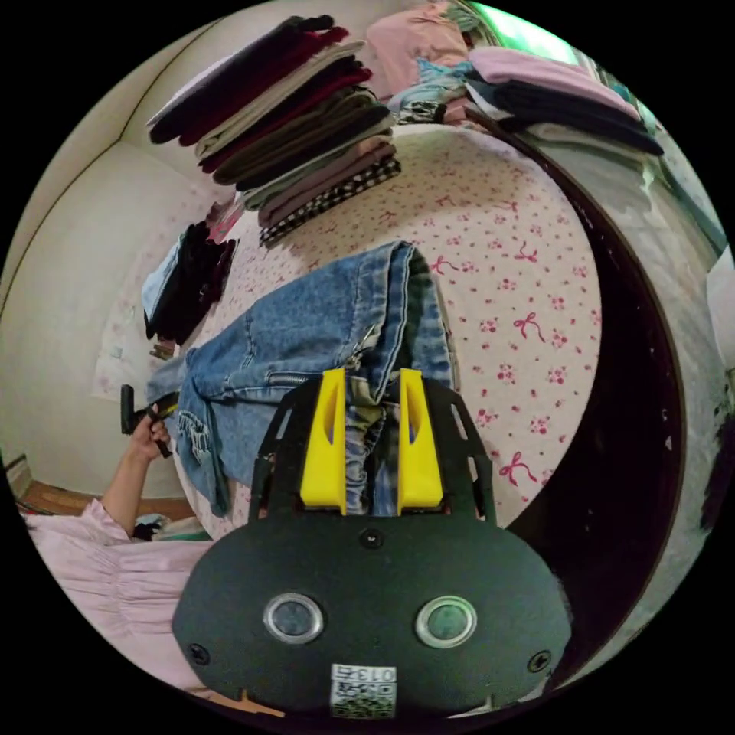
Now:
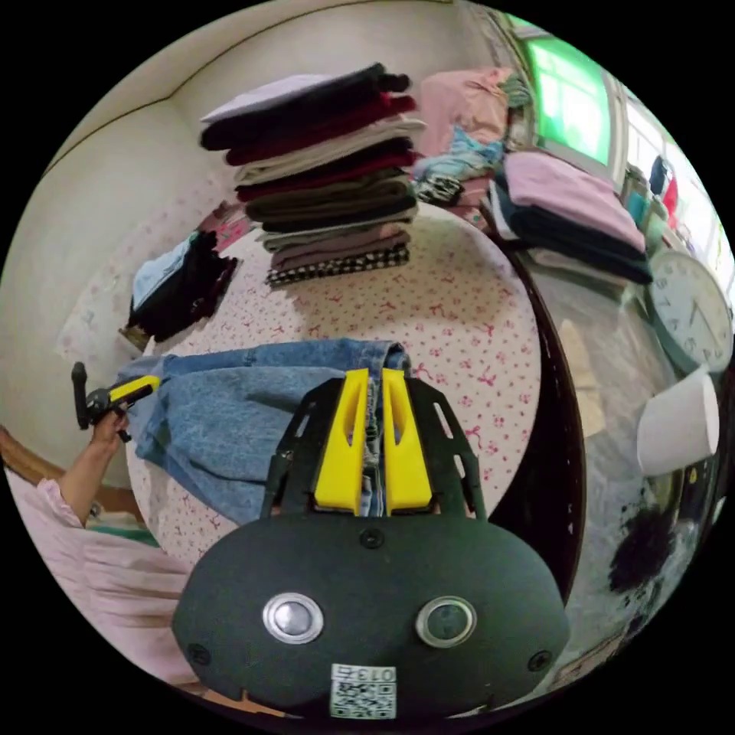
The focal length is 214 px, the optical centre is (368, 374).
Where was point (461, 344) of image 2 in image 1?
[483, 226]
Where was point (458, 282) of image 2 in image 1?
[461, 173]
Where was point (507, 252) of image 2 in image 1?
[506, 138]
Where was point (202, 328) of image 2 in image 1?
[214, 313]
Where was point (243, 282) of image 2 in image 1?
[242, 256]
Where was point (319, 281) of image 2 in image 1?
[312, 221]
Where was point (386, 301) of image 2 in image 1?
[384, 211]
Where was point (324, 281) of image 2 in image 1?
[316, 219]
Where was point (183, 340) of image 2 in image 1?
[200, 331]
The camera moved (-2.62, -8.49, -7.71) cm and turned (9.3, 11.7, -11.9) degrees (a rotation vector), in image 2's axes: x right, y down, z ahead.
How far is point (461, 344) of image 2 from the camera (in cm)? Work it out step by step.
Same point in image 1: (483, 226)
Lens distortion: too large to triangulate
Depth ~ 39.3 cm
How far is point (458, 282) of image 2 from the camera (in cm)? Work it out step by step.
Same point in image 1: (461, 173)
Lens distortion: too large to triangulate
Depth ~ 46.6 cm
